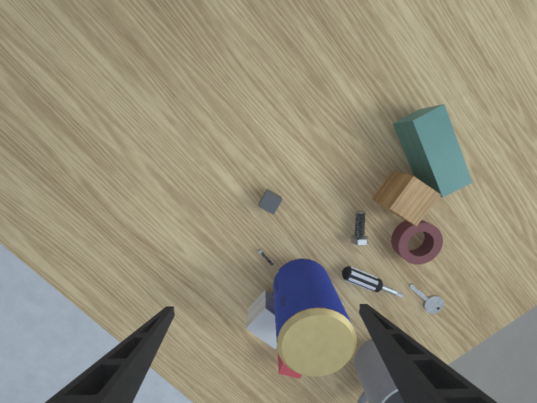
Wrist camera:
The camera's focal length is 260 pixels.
Input: Camera view: the can left or right of the gripper?
a: right
b: left
Output: a
Input: Which way, and how far, should the hand shift sideways to be centered on the bolt seen at (359, 229)?
a: 11.3cm left
b: 11.3cm right
Output: b
Input: Where's the block seen at (433, 149) relative to you, gripper frame, all three ways?
a: 17.1cm right; 7.6cm down; 16.1cm forward
b: 17.1cm right; 7.6cm up; 16.1cm forward
c: 17.1cm left; 7.6cm down; 16.1cm forward
d: 17.1cm left; 7.6cm up; 16.1cm forward
Output: b
Input: I'm aiming for the block seen at (406, 196): left or right from here?
a: left
b: right
Output: b
Input: Using the camera on the wrist, should the hand be nudged up or down to point right at the can?
a: up
b: down
Output: b
Input: Find the depth of the bolt seen at (264, 256).
a: 11.3cm
b: 56.2cm
c: 19.3cm
d: 33.0cm
Output: d
